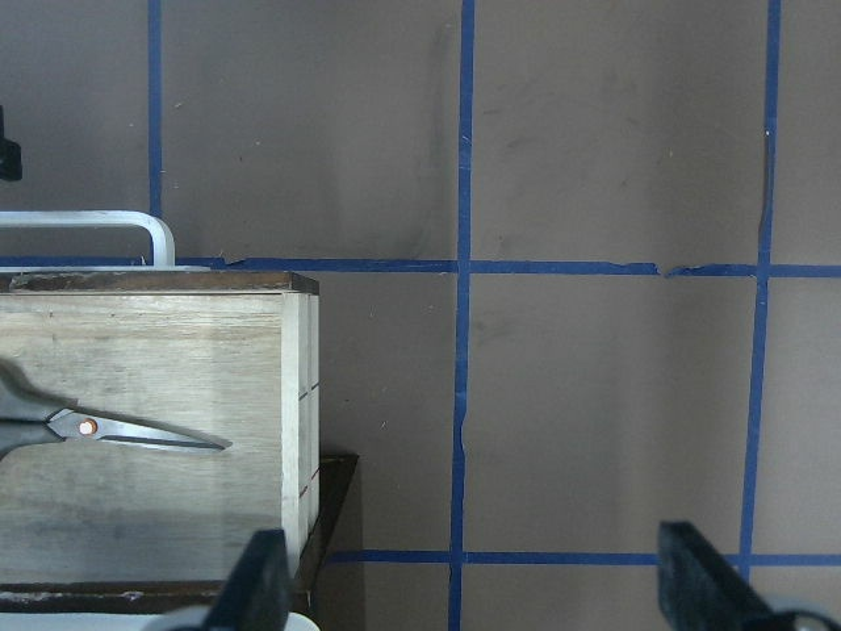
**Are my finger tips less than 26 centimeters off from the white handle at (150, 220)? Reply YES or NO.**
NO

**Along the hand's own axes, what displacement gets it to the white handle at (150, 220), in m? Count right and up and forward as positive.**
[-0.223, 0.100, 0.314]

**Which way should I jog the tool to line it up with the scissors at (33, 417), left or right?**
left

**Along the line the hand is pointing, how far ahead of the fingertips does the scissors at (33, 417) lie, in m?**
0.204

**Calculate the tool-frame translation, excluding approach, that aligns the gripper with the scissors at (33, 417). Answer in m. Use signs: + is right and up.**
[-0.250, -0.024]

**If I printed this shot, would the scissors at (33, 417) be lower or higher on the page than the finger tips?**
higher

